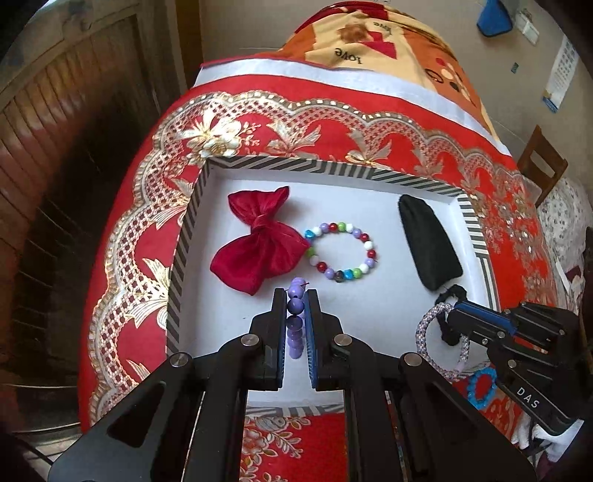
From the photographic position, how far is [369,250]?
0.218m

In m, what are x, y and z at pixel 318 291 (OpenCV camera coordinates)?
(0.023, 0.043, 0.200)

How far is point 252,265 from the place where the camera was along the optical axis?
0.591 feet

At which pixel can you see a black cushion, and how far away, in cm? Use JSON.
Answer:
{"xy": [430, 244], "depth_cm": 20.5}

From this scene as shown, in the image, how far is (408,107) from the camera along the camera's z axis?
0.964ft

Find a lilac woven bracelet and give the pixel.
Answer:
[420, 334]

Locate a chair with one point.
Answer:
(535, 170)

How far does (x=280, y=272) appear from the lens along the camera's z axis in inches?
7.23

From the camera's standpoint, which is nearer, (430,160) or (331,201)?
(331,201)

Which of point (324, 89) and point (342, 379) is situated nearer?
point (342, 379)

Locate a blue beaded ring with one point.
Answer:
[481,387]

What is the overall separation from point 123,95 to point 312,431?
0.588 meters

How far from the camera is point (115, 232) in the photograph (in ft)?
0.660

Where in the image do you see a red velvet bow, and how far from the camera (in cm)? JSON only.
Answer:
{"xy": [259, 248], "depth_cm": 18.8}

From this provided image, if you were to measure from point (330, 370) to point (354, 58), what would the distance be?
1.479ft

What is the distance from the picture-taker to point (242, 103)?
10.81 inches

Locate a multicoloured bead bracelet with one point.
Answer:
(340,251)

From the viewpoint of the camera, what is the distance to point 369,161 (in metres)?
0.288

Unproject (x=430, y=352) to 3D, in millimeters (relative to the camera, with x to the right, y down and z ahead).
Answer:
(140, 111, 183)

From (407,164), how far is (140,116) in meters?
0.539

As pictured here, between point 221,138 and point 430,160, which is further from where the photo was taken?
point 430,160

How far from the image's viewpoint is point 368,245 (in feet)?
0.721

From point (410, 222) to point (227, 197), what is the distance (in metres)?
0.197
